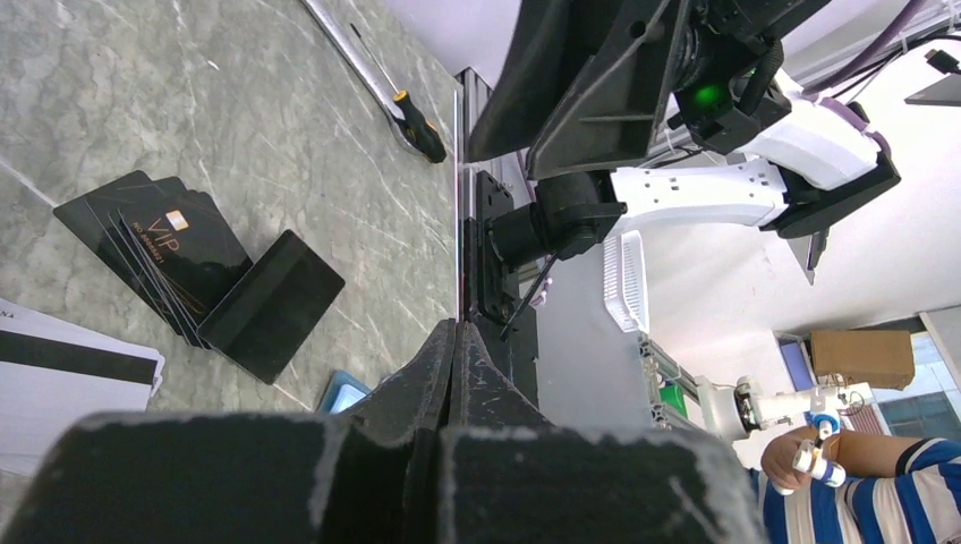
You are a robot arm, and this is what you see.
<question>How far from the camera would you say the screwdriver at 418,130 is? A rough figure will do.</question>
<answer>About 502 mm.</answer>
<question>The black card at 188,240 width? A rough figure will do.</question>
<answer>About 51 mm.</answer>
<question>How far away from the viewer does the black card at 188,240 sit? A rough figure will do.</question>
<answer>About 282 mm.</answer>
